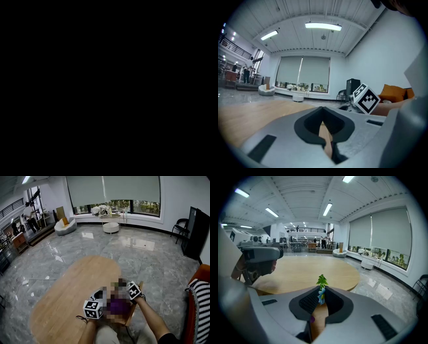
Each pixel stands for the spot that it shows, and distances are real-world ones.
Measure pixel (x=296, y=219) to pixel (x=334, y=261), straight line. 4.74 m
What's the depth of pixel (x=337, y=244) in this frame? 4.33 m
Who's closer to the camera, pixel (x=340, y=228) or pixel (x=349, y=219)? pixel (x=349, y=219)
